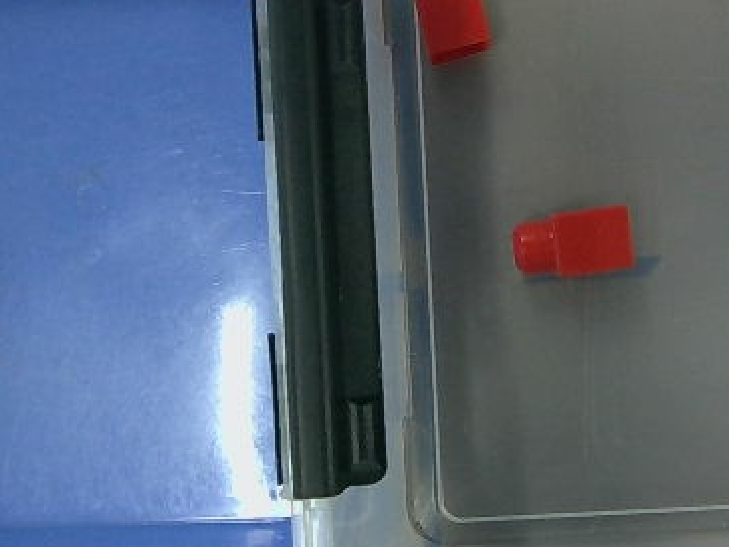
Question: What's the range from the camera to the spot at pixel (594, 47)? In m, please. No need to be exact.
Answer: Approximately 0.47 m

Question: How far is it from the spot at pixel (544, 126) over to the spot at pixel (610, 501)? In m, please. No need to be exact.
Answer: Approximately 0.20 m

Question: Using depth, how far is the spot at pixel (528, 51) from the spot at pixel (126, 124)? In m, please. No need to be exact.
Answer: Approximately 0.21 m

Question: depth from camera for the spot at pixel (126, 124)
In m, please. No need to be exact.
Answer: Approximately 0.51 m

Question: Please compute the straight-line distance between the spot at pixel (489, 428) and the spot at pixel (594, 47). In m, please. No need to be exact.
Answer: Approximately 0.21 m

